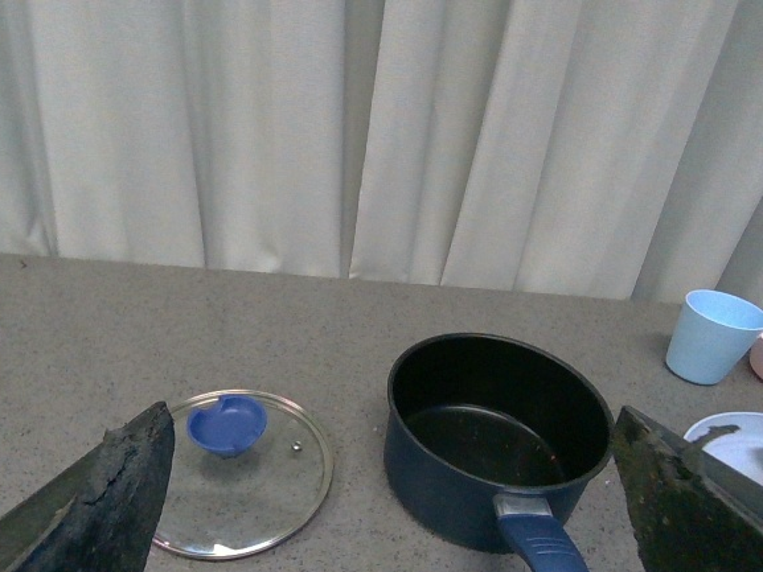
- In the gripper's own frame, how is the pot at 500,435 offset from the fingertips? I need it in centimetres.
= right by 13.7, down by 25.8, forward by 28.5
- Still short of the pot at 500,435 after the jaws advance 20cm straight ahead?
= yes
